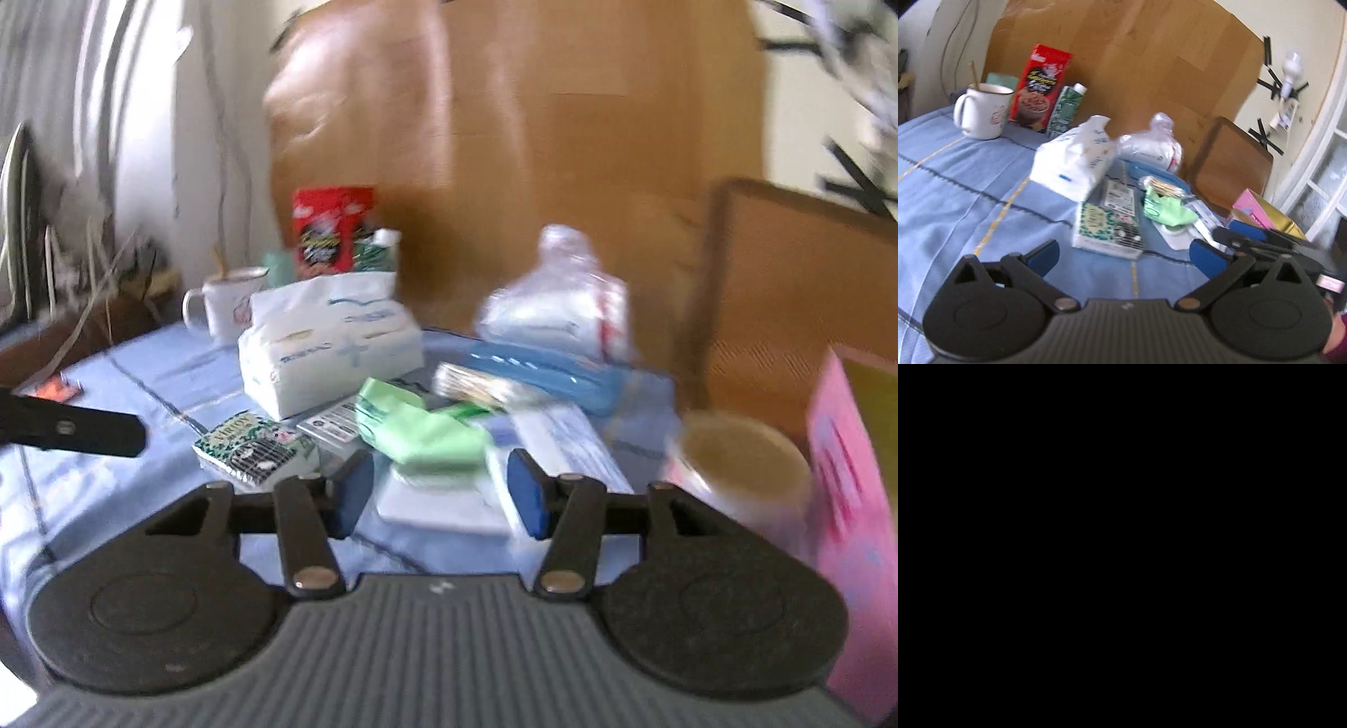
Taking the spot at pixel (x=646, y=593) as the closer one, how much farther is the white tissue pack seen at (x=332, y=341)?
29.4 cm more distance.

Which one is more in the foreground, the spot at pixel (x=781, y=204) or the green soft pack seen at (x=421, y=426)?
The green soft pack seen at (x=421, y=426) is nearer the lens.

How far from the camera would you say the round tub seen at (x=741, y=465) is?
16.7 cm, roughly.

